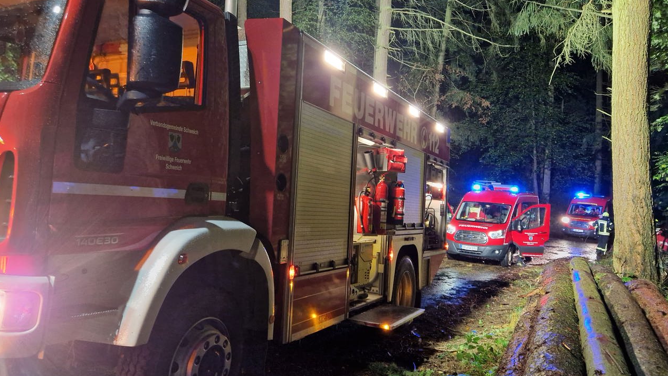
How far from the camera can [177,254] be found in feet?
9.13

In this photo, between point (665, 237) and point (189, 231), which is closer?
point (189, 231)

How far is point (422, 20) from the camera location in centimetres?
1479

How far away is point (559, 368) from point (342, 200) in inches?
99.1

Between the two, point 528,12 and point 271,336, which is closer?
point 271,336

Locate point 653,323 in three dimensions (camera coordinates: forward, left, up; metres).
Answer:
(4.58, -3.01, -1.28)

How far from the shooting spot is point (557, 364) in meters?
3.15

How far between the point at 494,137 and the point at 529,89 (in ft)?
10.2

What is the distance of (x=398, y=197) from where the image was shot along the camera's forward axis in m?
6.24

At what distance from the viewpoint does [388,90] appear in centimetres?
618

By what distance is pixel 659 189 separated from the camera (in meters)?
13.3

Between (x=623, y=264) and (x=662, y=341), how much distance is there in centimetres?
348

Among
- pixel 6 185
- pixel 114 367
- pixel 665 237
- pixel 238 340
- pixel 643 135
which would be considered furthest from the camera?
pixel 665 237

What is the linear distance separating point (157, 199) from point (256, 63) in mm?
1495

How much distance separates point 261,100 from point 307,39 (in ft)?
2.41

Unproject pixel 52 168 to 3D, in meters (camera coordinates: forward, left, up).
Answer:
(2.38, 1.38, 0.10)

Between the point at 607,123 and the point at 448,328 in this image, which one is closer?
the point at 448,328

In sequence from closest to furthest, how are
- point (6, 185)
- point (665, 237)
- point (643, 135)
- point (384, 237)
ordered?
point (6, 185), point (384, 237), point (643, 135), point (665, 237)

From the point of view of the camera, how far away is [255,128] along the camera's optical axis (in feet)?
12.6

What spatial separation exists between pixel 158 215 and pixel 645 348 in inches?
145

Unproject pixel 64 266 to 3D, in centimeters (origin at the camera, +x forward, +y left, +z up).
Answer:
(246, 137, -40)

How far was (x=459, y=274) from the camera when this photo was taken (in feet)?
39.5

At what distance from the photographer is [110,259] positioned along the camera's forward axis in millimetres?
2681
